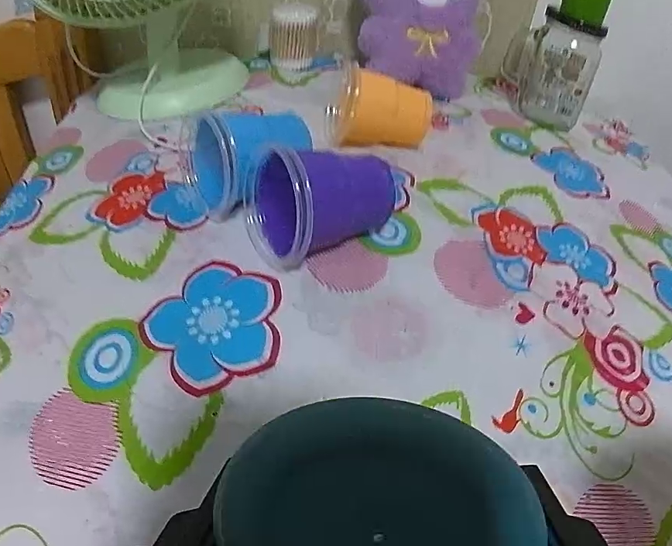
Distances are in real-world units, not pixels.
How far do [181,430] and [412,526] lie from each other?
180 mm

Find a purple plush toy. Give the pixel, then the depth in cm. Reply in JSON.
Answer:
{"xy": [424, 9], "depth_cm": 45.3}

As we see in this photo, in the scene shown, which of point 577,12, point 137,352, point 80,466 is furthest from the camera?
point 577,12

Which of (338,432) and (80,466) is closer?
(338,432)

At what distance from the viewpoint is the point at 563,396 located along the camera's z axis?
25.1 cm

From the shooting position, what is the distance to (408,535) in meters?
0.072

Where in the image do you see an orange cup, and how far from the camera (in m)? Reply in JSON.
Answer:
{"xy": [382, 108], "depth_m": 0.381}

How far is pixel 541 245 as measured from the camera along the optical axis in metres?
0.345

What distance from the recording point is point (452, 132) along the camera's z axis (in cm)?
46.1

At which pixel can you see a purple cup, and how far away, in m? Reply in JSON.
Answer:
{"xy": [324, 211], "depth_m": 0.271}

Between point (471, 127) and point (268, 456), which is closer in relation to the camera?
point (268, 456)

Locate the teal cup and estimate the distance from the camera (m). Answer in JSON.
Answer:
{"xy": [378, 536], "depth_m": 0.072}

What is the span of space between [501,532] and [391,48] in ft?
1.651

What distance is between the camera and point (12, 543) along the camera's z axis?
16.8cm

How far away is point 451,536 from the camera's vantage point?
7.2cm

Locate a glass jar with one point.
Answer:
(564,63)

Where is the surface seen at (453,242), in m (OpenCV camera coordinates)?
(0.084, -0.023, 0.338)

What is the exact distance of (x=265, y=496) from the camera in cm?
7.9

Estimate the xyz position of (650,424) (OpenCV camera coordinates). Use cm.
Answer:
(19.6, 8.9, 23.9)

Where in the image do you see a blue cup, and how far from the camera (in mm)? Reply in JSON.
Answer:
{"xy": [246, 156], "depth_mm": 303}

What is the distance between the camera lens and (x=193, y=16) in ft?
1.733

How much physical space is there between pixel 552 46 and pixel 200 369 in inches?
18.69
